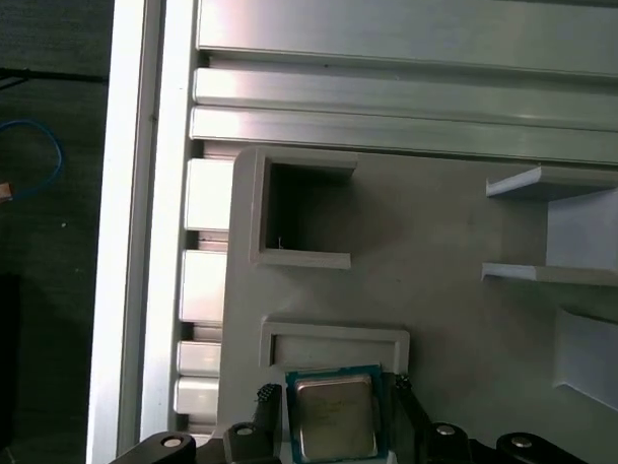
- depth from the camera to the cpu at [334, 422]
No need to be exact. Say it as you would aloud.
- Six inches
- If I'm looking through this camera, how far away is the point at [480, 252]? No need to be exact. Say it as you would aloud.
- Seven inches
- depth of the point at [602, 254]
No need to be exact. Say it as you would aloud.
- Five inches
